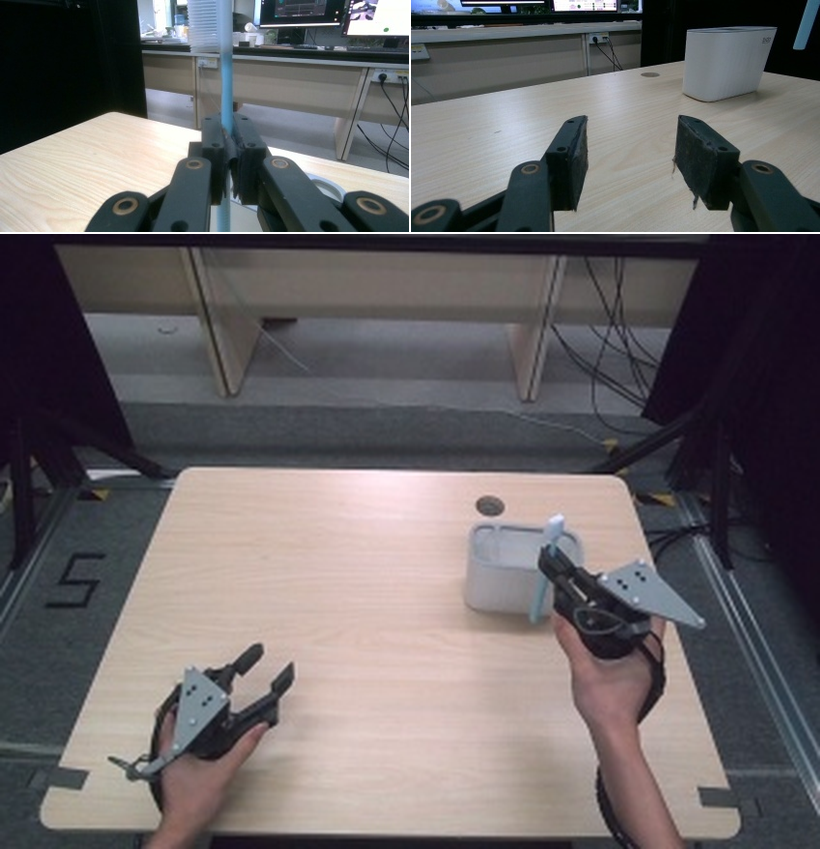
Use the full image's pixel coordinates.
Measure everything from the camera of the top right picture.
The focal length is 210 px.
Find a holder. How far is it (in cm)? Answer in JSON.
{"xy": [727, 62], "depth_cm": 32.7}
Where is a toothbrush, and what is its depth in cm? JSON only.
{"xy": [808, 24], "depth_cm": 26.0}
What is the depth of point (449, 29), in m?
1.226
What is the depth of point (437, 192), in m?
0.180
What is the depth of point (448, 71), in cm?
124.1
